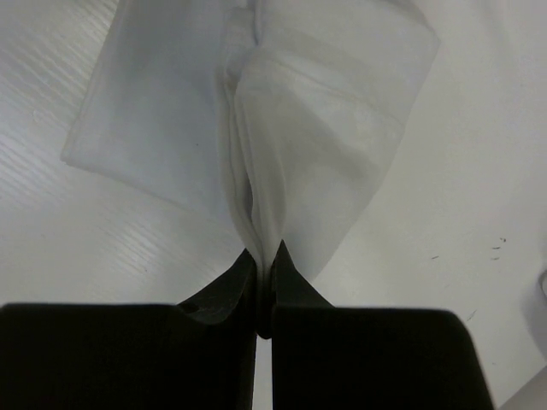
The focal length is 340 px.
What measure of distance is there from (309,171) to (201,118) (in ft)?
0.282

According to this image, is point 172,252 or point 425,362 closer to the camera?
point 425,362

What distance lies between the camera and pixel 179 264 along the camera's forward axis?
24.1 centimetres

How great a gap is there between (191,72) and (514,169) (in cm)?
30.1

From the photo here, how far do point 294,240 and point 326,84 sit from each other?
0.116 m

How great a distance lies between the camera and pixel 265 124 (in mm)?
218

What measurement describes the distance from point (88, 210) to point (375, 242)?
0.728 feet

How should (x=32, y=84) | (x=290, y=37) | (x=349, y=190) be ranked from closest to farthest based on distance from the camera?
1. (x=32, y=84)
2. (x=290, y=37)
3. (x=349, y=190)

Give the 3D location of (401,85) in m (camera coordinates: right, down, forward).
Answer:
(0.088, -0.086, 0.245)

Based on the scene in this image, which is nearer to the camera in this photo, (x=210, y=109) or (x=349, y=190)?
(x=210, y=109)

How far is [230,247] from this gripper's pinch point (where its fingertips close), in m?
0.106

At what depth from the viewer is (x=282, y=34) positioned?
20.6cm

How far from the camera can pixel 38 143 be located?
18.5cm

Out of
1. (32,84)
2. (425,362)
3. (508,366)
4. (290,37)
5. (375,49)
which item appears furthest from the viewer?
(508,366)

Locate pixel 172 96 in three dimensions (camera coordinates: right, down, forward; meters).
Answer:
(-0.064, -0.063, 0.198)

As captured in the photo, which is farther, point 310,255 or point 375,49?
point 310,255

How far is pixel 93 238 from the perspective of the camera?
8.44 inches

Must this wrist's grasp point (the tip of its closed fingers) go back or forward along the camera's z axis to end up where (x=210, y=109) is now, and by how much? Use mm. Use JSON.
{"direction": "forward", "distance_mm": 59}

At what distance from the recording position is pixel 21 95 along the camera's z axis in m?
0.175

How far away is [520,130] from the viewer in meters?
0.297

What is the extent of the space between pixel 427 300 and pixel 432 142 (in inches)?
6.72

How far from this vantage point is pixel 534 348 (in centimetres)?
46.0

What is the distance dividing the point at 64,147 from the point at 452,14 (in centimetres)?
26.9

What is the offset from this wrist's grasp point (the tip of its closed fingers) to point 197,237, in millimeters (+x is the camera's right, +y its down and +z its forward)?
(-53, 5, 88)

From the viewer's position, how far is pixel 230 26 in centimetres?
19.4

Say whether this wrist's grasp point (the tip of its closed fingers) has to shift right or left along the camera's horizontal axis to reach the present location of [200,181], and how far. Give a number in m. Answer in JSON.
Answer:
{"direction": "left", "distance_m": 0.048}

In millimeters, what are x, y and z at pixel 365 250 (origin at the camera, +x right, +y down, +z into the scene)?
(73, 42, 293)
